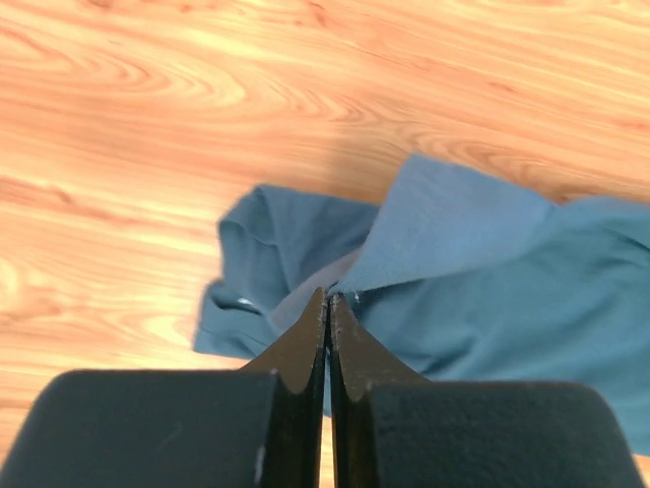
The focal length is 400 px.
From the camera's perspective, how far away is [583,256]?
0.375m

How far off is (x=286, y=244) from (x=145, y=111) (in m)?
0.165

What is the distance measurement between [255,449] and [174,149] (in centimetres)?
34.8

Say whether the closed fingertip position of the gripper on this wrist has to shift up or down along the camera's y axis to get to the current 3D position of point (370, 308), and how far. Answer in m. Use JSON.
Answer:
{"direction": "down", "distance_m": 0.031}

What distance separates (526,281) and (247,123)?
29.2 cm

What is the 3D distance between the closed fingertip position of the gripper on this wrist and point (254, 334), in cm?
19.9

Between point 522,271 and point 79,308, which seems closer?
point 79,308

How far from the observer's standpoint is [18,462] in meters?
0.029

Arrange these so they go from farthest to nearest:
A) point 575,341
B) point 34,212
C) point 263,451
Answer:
point 575,341 > point 34,212 > point 263,451

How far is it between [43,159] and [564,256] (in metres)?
0.470

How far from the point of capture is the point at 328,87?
0.353 meters

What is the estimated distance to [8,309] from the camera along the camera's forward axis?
0.324 m

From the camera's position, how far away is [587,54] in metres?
0.381

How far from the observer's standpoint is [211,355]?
345 millimetres

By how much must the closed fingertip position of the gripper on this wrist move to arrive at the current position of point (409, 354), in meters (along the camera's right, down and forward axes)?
(0.067, 0.071, 0.188)

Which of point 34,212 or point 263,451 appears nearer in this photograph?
point 263,451

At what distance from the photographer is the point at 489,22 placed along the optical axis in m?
0.369

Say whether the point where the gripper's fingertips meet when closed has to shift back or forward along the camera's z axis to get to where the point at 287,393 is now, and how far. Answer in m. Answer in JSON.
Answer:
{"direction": "back", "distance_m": 0.109}

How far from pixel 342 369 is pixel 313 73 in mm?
326

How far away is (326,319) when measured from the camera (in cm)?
11.5

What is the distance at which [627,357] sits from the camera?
377 mm

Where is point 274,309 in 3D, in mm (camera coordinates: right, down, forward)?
(-44, 48, 307)

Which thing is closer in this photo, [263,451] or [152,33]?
[263,451]

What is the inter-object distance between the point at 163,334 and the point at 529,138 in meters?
0.381

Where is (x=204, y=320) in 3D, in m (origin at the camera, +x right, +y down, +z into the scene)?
(-0.105, 0.061, 0.326)

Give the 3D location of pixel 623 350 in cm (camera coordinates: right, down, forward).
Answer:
(28.0, 9.9, 37.6)

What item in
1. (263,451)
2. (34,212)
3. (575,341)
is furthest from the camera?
(575,341)
